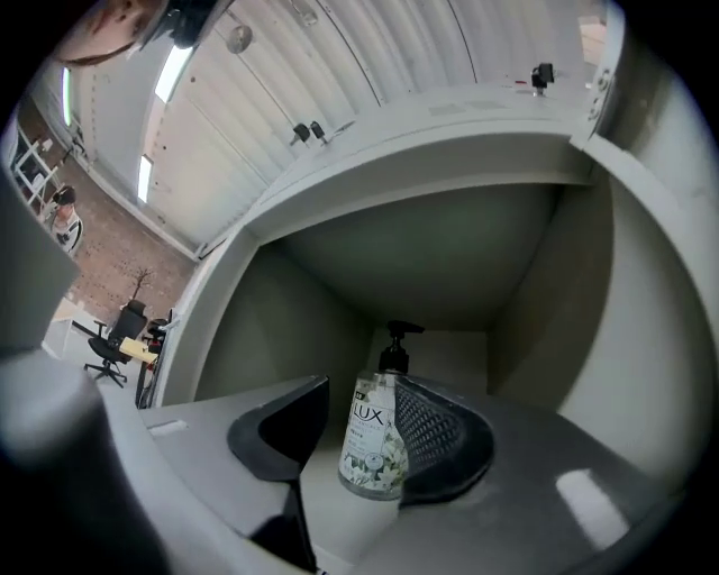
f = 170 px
[request] Where in the image do you see the LUX pump bottle, and how far from the camera (in m)?
[reply] x=373, y=444, 0.108 m
[request] Tell me how far into the scene the surface at x=474, y=367 sits, measured from the camera.
[reply] 0.312 m.
